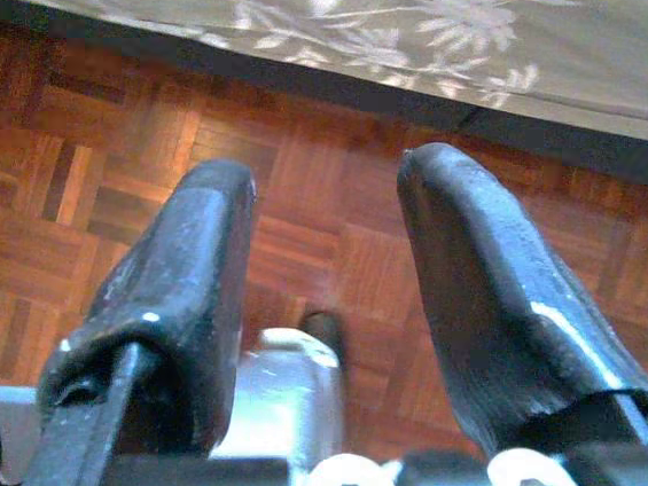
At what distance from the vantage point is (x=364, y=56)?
0.49m

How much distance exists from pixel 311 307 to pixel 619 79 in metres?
0.48

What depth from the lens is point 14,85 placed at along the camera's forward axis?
742 millimetres

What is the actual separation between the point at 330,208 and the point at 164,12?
0.34 meters

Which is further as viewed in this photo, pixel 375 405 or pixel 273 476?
pixel 375 405

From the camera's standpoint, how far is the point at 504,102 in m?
0.51

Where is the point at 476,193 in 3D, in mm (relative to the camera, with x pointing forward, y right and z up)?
(69, 23, 8)

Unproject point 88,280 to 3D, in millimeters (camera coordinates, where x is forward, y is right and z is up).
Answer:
(736, -378, -60)

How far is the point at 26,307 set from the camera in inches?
29.36

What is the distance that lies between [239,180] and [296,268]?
2.073ft

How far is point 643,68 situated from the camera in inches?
15.05

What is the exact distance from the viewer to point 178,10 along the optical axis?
48.4 cm

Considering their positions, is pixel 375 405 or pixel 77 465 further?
pixel 375 405

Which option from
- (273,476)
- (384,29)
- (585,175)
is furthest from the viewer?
(585,175)

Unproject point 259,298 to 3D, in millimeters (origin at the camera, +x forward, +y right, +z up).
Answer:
(716, -99, -87)

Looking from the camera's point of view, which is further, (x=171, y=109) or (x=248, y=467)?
(x=171, y=109)

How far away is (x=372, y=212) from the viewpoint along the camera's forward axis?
69.5cm

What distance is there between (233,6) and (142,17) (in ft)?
0.44

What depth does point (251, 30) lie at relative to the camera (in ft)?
1.61

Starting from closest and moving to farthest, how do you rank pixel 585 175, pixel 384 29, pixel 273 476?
pixel 273 476
pixel 384 29
pixel 585 175

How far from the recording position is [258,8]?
17.51 inches

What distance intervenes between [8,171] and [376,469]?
0.88m

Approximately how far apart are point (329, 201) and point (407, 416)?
34.7 cm
